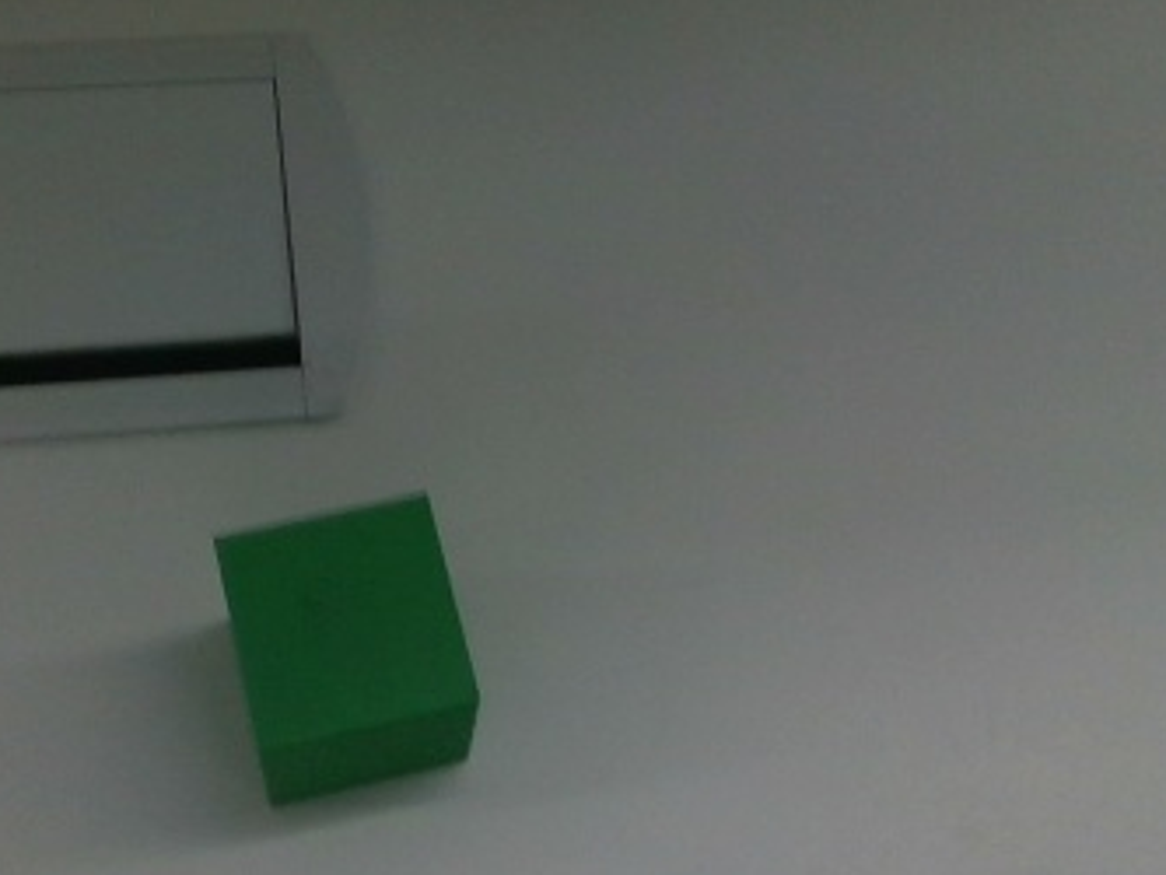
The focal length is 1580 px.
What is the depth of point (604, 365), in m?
0.418
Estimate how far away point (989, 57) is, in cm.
46.6
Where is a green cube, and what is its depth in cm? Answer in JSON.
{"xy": [334, 582], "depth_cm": 31.6}
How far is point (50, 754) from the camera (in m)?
0.354
